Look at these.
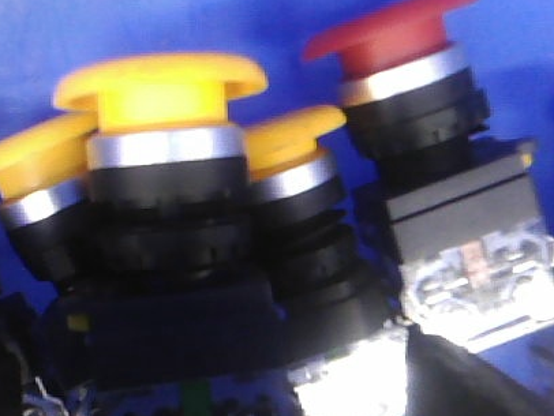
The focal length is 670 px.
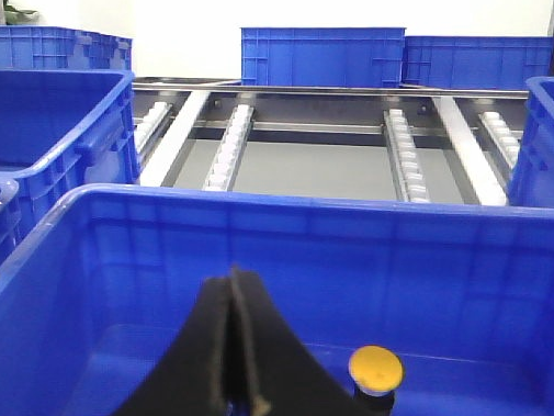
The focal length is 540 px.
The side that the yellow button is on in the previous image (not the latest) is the left.
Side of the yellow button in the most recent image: right.
